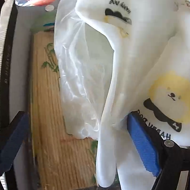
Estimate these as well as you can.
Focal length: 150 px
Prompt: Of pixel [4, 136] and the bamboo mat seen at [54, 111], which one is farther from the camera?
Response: the bamboo mat seen at [54, 111]

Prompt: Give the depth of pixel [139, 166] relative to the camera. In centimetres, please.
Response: 10.5 cm

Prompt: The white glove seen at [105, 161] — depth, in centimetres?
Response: 10.0 cm

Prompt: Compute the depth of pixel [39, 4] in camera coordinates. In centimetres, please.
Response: 14.0 cm

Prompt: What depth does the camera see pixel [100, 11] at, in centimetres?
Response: 11.2 cm

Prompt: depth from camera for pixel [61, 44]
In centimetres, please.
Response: 12.9 cm

